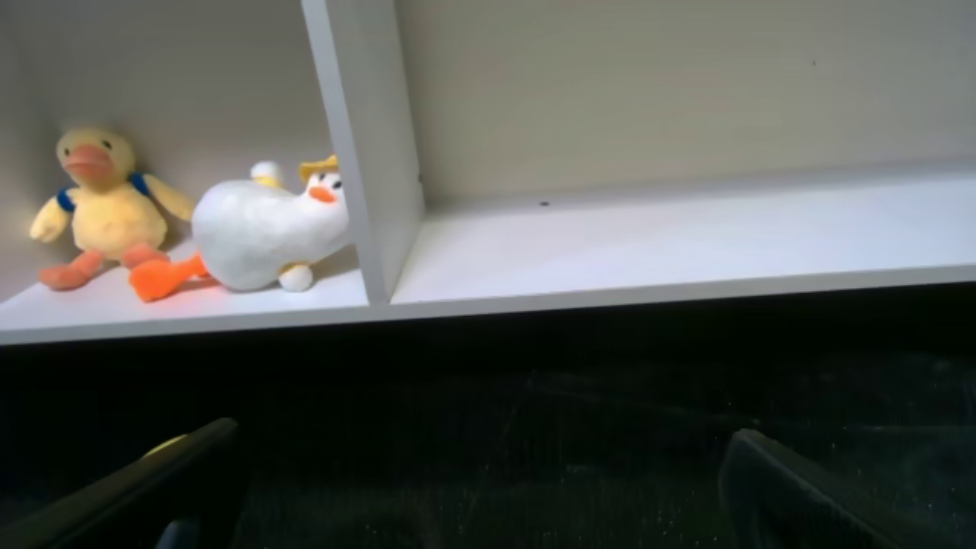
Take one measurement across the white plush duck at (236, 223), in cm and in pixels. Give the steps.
True size ≈ 7.3 cm
Edge pixels: (233, 181), (242, 289)
Size in pixels = sqrt((242 - 233)^2 + (289 - 181)^2) = 108 px
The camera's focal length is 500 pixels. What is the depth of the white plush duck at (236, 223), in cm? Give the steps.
Depth = focal length * true size / size in pixels = 500 * 7.3 / 108 = 33.8 cm
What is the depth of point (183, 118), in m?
0.430
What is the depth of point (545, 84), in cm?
43.4
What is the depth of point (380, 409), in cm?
36.4
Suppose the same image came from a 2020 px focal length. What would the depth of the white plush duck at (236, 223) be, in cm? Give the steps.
Depth = focal length * true size / size in pixels = 2020 * 7.3 / 108 = 136.5 cm
